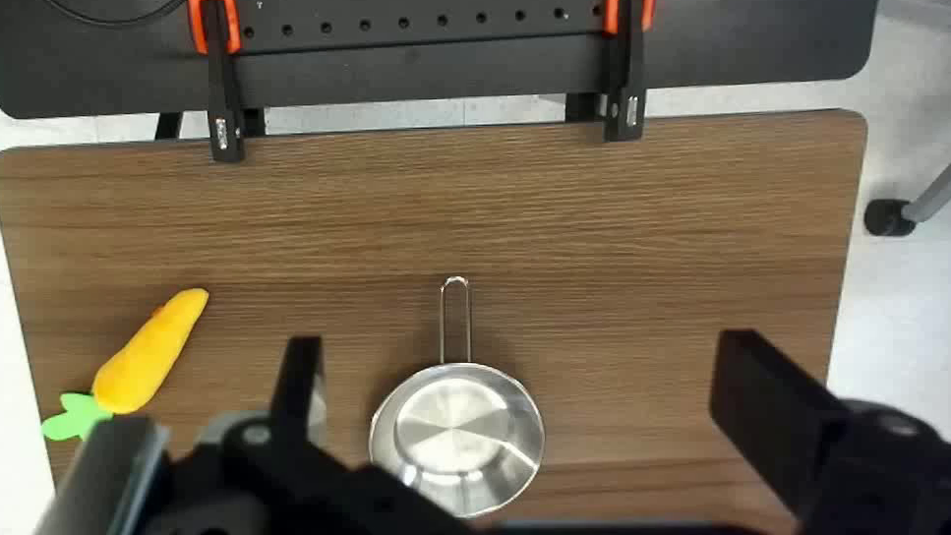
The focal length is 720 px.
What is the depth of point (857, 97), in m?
1.16
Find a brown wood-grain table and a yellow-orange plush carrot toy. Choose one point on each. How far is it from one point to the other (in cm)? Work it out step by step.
Brown wood-grain table: pixel (653, 217), depth ≈ 53.3 cm
Yellow-orange plush carrot toy: pixel (149, 360), depth ≈ 50.6 cm
Offset across the image ≈ 37.7 cm
Depth offset = 53.3 − 50.6 = 2.7 cm
Distance = √(offset across the image² + depth offset²) = √(37.7² + 2.7²) = 37.8 cm
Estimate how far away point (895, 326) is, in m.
1.30
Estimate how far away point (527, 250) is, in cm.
54.0
